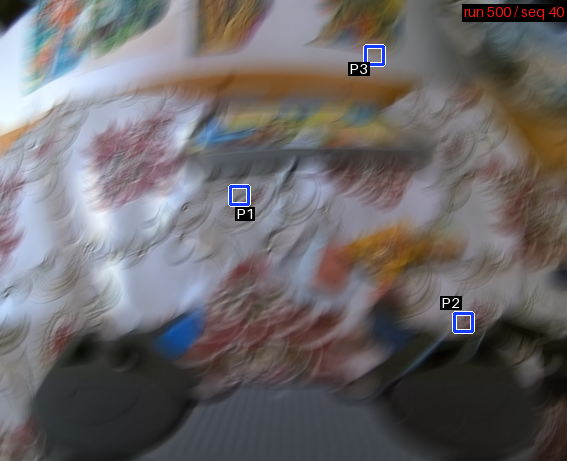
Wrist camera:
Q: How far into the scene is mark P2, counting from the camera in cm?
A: about 19.0 cm
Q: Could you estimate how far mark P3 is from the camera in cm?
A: about 52.5 cm
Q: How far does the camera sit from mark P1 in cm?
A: about 32.9 cm
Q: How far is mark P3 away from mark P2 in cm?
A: about 66.3 cm
